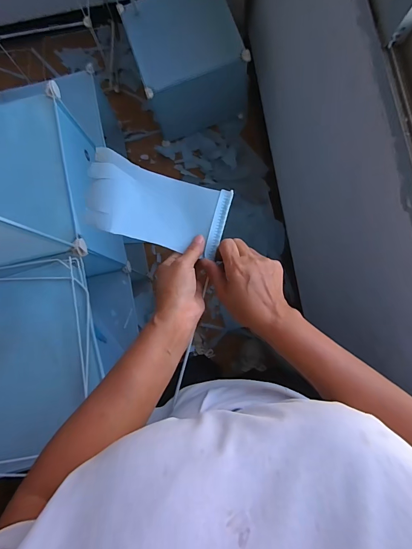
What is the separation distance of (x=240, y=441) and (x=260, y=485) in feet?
0.096

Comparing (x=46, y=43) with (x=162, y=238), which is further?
(x=46, y=43)

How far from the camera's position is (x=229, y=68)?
1.133m

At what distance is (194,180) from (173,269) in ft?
3.506

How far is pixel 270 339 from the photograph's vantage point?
381 mm

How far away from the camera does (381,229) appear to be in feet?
1.968

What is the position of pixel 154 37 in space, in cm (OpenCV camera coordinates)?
(-18.4, -84.3, 106.7)

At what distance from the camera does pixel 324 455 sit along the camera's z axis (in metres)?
0.213

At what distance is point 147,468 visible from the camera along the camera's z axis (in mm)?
215

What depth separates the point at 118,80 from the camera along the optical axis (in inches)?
54.95

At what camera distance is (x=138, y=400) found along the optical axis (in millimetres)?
327

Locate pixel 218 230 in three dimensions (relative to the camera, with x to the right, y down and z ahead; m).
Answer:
(0.016, -0.060, 0.418)

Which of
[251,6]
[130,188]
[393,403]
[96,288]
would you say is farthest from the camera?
[251,6]

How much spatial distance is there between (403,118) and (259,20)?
0.938 meters

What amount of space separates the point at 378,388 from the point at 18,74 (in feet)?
5.988

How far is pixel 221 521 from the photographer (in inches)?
7.49

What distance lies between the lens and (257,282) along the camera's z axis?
0.379 meters

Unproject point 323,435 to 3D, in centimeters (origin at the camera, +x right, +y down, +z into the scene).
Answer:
(7.8, 10.6, 22.4)

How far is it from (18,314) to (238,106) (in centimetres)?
118.2

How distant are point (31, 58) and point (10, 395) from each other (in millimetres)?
1560

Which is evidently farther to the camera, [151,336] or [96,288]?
[96,288]

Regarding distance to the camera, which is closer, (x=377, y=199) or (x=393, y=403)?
(x=393, y=403)

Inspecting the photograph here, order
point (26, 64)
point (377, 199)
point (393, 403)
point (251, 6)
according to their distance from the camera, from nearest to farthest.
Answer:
point (393, 403)
point (377, 199)
point (251, 6)
point (26, 64)
